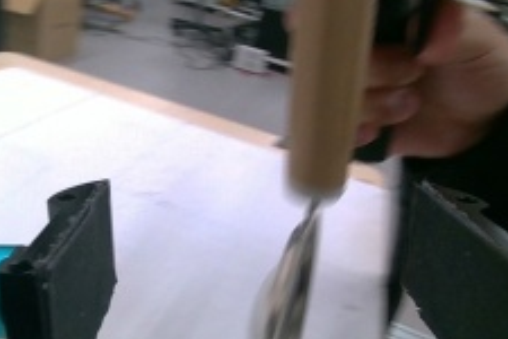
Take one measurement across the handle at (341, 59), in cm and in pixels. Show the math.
True size ≈ 2.2 cm
Opposite edges: (295, 56), (367, 61)
Apparent size = √((367 - 295)² + (61 - 56)²) = 72 px
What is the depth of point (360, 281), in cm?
38.8
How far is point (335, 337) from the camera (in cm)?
32.6
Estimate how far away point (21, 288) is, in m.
0.071
